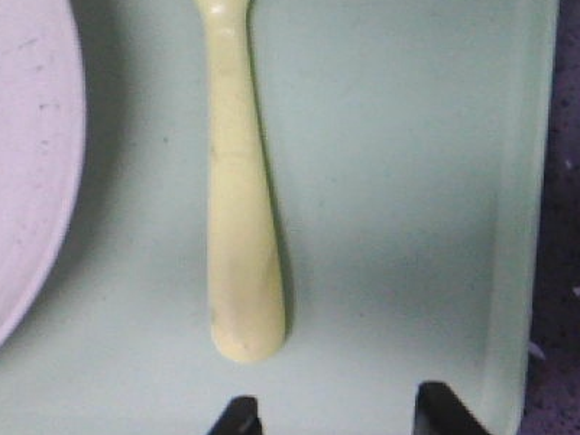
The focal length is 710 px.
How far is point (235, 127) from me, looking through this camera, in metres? 0.211
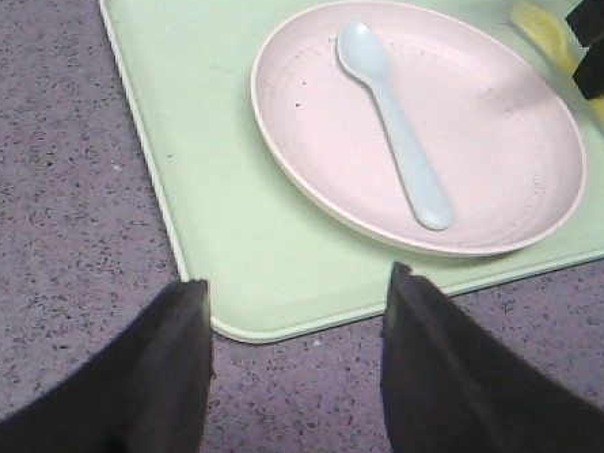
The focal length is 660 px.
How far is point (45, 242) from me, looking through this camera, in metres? 0.310
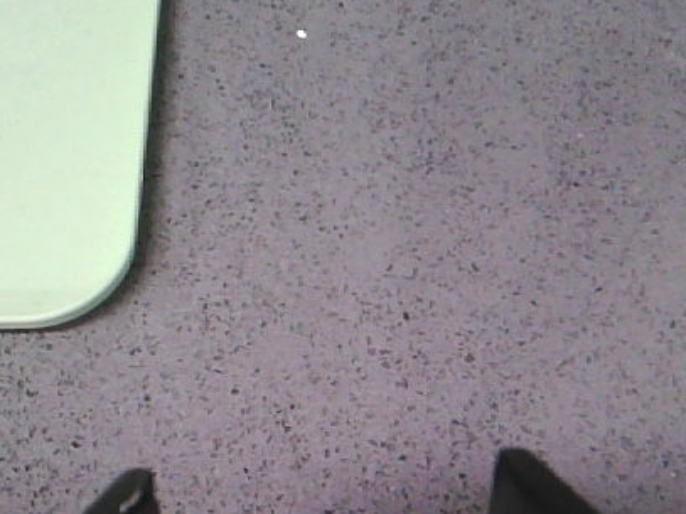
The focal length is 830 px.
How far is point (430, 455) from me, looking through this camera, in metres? 0.273
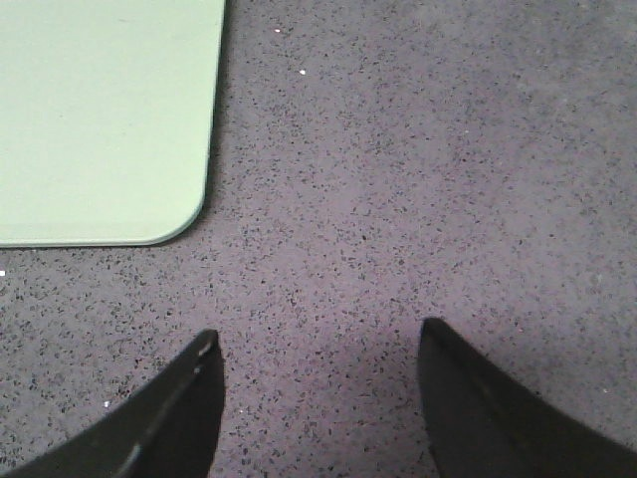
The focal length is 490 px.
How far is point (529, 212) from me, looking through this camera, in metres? 0.306
